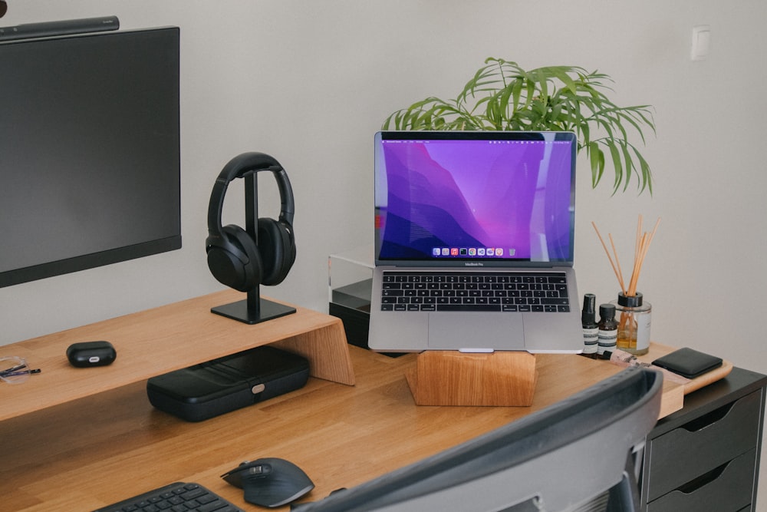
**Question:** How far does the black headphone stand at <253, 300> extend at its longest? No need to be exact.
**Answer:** It comes to about 0.2m.

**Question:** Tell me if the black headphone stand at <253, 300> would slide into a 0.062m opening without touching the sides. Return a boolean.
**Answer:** False

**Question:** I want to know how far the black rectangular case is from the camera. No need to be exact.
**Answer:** Its depth is about 2.1m.

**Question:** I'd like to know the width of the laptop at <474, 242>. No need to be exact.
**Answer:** I'd put it at 0.3m.

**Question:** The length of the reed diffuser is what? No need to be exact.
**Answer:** Maybe 0.2m.

